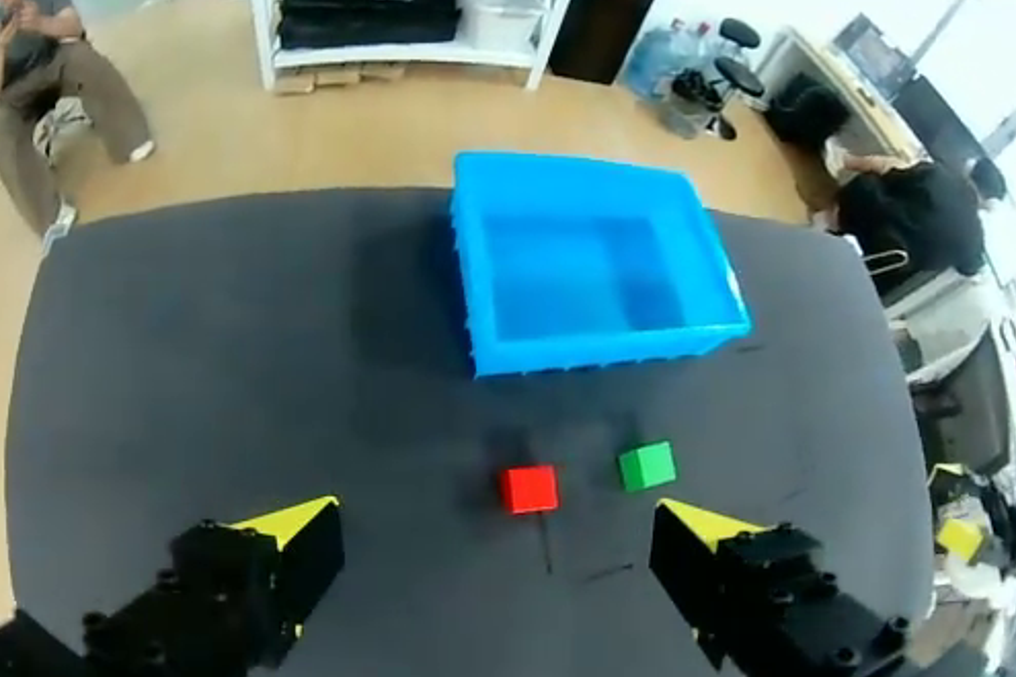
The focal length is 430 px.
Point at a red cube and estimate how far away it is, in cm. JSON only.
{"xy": [528, 491], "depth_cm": 26.9}
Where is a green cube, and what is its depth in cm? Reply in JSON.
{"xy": [647, 466], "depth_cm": 29.2}
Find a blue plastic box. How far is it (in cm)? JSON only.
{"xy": [592, 261], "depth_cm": 38.2}
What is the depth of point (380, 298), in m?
0.33
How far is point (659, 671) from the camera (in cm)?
25.8
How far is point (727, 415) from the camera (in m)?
0.36
